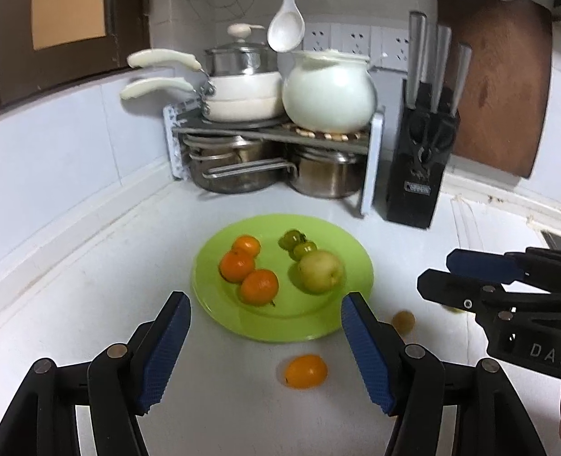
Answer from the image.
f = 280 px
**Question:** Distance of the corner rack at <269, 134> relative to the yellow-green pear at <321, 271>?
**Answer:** 9.7 inches.

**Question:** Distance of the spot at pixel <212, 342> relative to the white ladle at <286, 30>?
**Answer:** 19.9 inches.

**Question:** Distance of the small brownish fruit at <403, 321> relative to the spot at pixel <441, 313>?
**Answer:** 3.0 inches.

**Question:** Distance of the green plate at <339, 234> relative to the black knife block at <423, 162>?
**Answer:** 6.9 inches.

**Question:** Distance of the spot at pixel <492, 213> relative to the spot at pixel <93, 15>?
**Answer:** 36.4 inches.

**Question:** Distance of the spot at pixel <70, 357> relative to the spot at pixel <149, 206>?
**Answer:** 13.0 inches.

